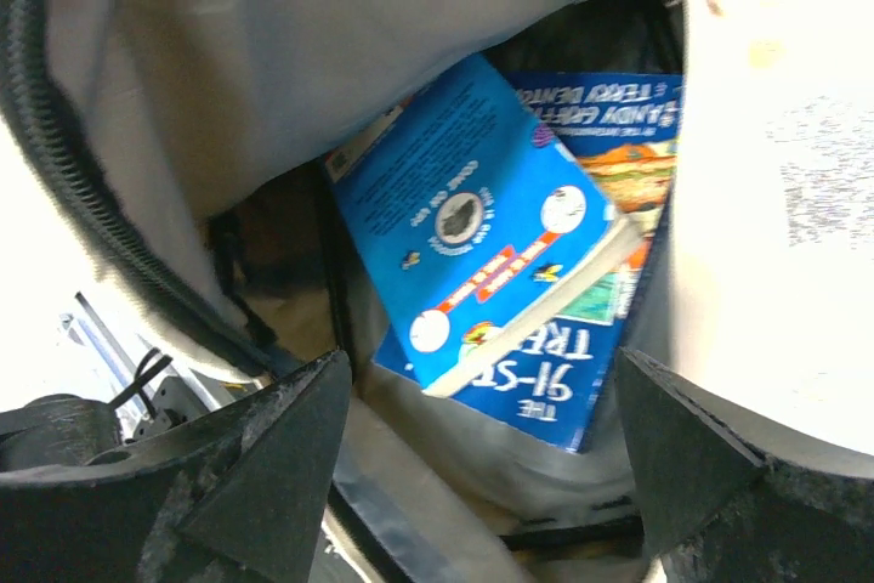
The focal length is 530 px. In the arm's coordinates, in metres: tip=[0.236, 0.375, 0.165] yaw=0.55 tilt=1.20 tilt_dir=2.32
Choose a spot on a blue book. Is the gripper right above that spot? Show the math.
Blue book: at (487, 227)
Where the gripper would land: (596, 395)
Gap right in the image: about -0.044 m
Gap up in the image: about 0.085 m
Image right, in the arm's axes = (cos(yaw), sin(yaw)) = (cos(0.55), sin(0.55)) = (0.853, 0.523)
Image up, in the arm's axes = (-sin(yaw), cos(yaw)) = (-0.523, 0.853)
Move = gap right * image right + gap up * image up = -0.044 * (0.853, 0.523) + 0.085 * (-0.523, 0.853) = (-0.082, 0.049) m
New position = tip + move = (0.236, 0.375) + (-0.082, 0.049) = (0.154, 0.424) m
Length of the move = sqrt((-0.082)^2 + 0.049^2) = 0.096 m
Lined up (within 0.02 m)? 0.096 >= 0.02, so no
